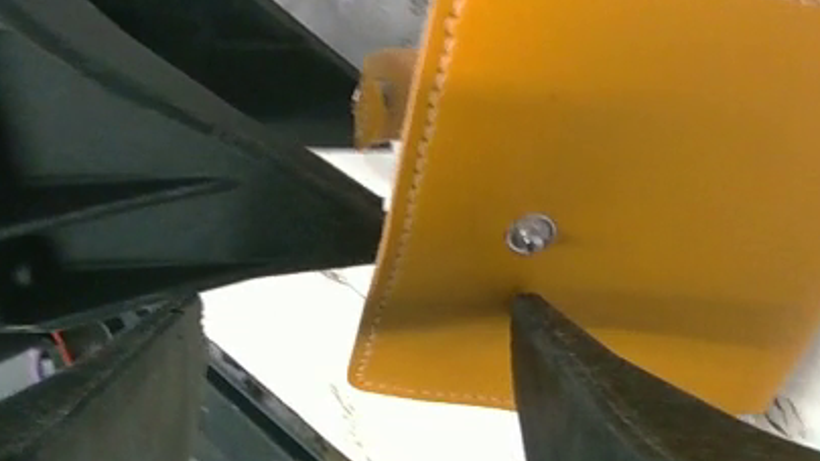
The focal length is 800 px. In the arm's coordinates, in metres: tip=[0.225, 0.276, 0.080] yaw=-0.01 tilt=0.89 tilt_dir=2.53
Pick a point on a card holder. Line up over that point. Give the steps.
Card holder: pixel (666, 141)
Where the gripper would land: (360, 310)
Gap right in the picture ≈ 0.043 m
Gap up in the picture ≈ 0.036 m
Picture right, in the arm's axes = (cos(yaw), sin(yaw)) = (cos(-0.01), sin(-0.01)) = (1.000, -0.010)
Picture up, in the arm's axes = (-sin(yaw), cos(yaw)) = (0.010, 1.000)
Move = gap right * picture right + gap up * picture up = 0.043 * (1.000, -0.010) + 0.036 * (0.010, 1.000) = (0.043, 0.036) m
Target = tip + move = (0.225, 0.276) + (0.043, 0.036) = (0.268, 0.312) m
Length of the move = sqrt(0.043^2 + 0.036^2) = 0.056 m
Lined up before the move (within 0.02 m)? 0.056 >= 0.02, so no
